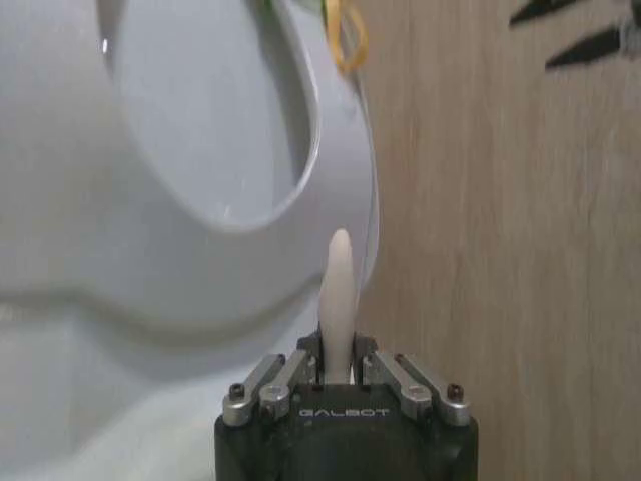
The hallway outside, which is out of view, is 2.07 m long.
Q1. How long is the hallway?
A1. The hallway is 2.07 m long.

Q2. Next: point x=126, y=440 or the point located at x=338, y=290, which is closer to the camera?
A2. the point located at x=338, y=290

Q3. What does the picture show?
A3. A black robot gripper with a pale, tapered tip is over a glossy white, curved object that looks like a toilet seat, beside a wood-look surface.

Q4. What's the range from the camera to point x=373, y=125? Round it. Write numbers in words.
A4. seventy-five centimetres

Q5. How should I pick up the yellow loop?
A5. Pinch it gently by its free edge and lift it slowly, in case it's attached to something.

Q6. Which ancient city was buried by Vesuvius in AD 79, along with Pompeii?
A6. Herculaneum

